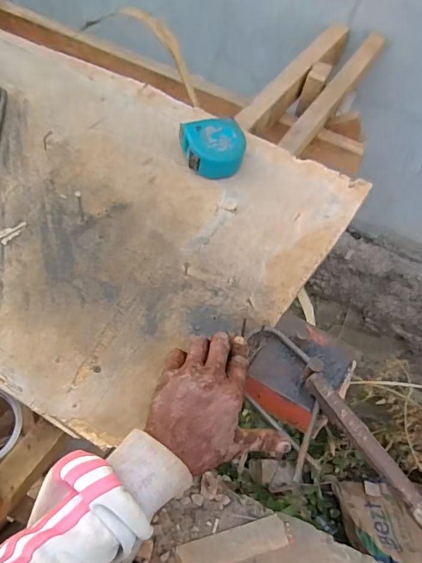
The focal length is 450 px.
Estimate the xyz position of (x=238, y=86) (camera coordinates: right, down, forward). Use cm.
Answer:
(5.8, -46.7, 130.1)

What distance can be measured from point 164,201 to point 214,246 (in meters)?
0.10

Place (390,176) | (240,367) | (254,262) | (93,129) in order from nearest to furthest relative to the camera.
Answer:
(240,367), (254,262), (93,129), (390,176)

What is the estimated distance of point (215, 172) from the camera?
651 mm

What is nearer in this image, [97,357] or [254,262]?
[97,357]

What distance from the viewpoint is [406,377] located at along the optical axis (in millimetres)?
1499

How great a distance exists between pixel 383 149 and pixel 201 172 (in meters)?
0.79

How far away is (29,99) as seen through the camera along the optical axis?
732mm

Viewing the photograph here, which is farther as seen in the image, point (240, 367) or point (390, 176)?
point (390, 176)

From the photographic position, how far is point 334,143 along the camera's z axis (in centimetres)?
98.3

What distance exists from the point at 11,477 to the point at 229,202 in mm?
434

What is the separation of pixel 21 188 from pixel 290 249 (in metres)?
0.36

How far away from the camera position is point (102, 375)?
46.8 centimetres

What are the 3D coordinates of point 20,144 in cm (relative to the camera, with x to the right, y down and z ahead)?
(-27.1, -17.9, 66.9)

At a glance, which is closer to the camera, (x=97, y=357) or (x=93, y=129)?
(x=97, y=357)

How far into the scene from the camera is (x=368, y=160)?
4.321 feet

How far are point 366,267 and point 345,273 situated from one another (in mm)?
62

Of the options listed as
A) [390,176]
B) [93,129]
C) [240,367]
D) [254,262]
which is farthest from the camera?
[390,176]

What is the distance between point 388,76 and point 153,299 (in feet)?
2.94

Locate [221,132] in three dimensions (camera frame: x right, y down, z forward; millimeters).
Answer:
(9, -185, 665)

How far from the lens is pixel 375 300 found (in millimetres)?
1501

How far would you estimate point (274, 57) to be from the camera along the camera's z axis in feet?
4.04

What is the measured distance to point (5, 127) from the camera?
27.03 inches
